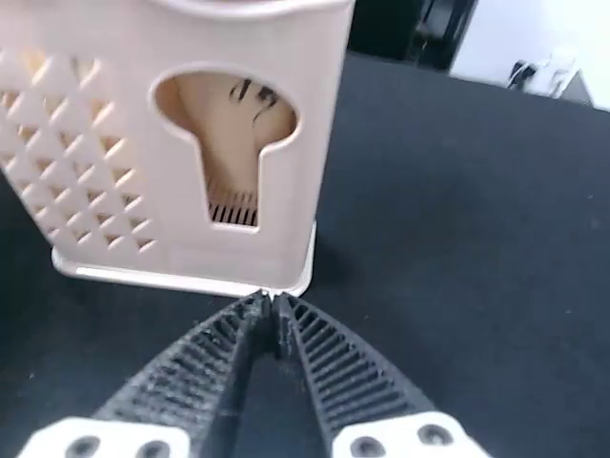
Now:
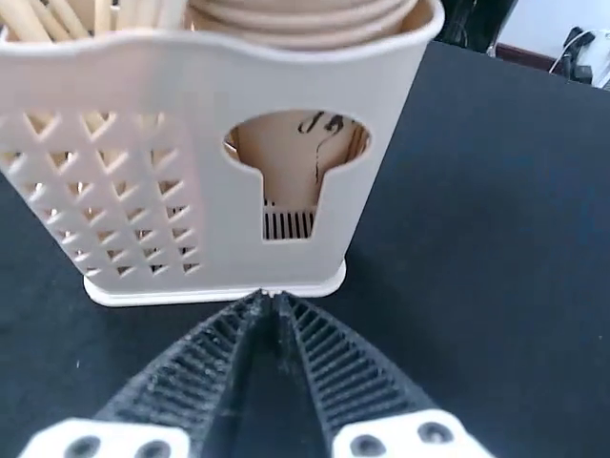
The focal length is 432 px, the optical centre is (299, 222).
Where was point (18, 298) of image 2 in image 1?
out of view
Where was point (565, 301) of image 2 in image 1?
[533, 286]
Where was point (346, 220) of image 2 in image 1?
[298, 207]
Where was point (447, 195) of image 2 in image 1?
[406, 195]
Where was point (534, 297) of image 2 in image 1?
[501, 284]
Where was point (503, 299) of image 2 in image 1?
[471, 288]
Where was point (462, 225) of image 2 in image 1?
[424, 222]
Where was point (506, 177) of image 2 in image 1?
[462, 175]
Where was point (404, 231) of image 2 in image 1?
[367, 231]
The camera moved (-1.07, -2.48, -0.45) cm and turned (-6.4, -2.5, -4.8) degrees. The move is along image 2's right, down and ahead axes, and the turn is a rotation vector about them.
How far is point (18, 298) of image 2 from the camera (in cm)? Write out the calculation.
Match in image 1: out of view, so can't triangulate
Estimated depth ≈ 21.9 cm
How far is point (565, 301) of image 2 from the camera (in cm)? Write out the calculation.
Match in image 1: (533, 286)
Lens distortion: small
With the camera's turn undone = (533, 286) rotated by (6.4, 2.5, 4.8) degrees = (550, 259)
Shift in y = 259 - 301 = -42 px
Pixels from centre = 259 - 222 = 37 px
Depth = (focal length × move down - pixels from centre × move ahead) / shift = (432 × (-2.48) - 37 × (-0.45)) / (-42) = (-1071.36 - (-16.65)) / (-42) = -1054.71 / (-42) = 25.1 cm
